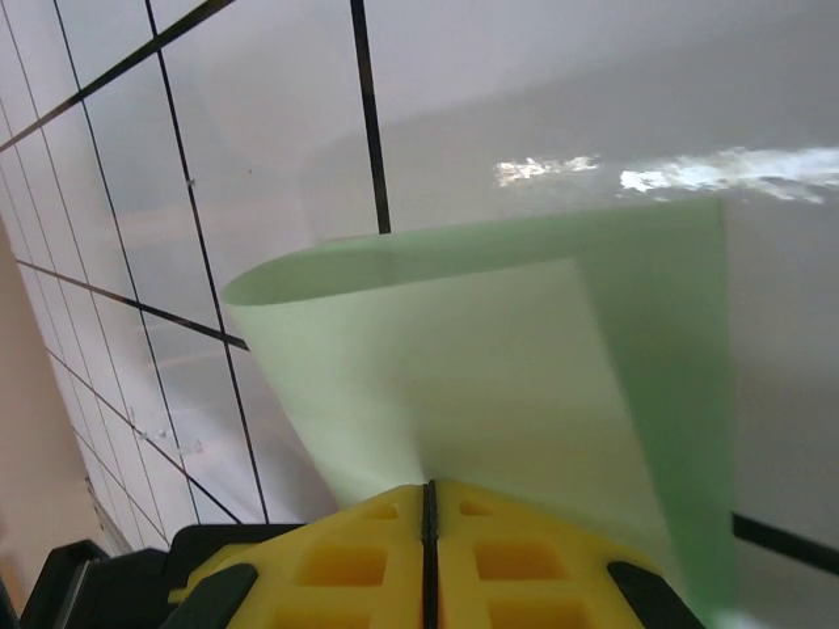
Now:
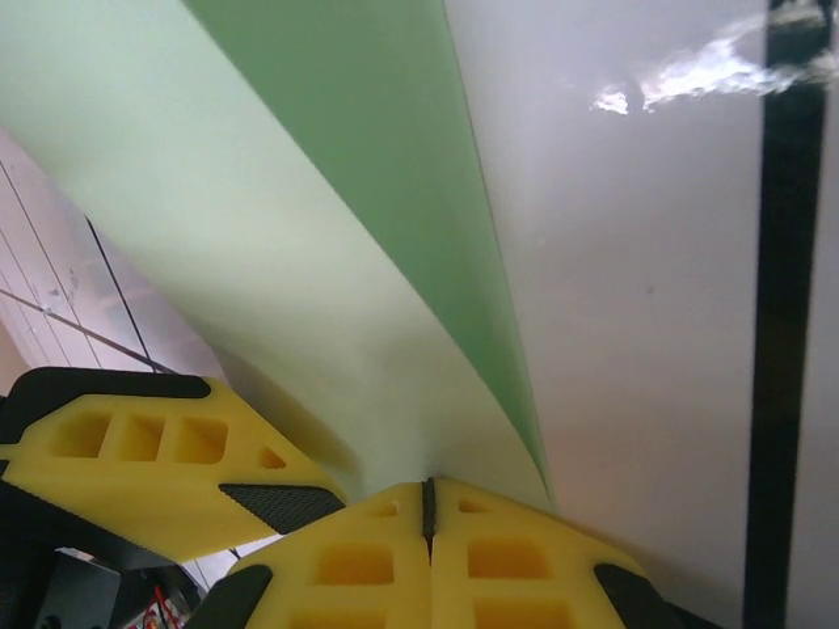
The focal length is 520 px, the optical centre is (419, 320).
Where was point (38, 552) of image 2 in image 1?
out of view
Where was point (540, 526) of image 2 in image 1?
on the gripper
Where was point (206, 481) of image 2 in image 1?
out of view
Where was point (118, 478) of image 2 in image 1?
out of view
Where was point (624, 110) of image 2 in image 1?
out of view
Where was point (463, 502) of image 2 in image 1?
on the gripper
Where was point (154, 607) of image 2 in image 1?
out of view
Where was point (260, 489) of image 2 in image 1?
out of view
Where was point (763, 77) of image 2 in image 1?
out of view
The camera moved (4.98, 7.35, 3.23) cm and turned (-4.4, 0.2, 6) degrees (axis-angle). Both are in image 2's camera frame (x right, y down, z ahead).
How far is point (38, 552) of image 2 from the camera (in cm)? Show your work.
Same point in image 1: out of view, so can't triangulate
Depth ≈ 12.3 cm
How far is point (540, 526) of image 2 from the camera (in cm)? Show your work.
Same point in image 1: it moves with the camera, so can't triangulate
Depth ≈ 7.2 cm
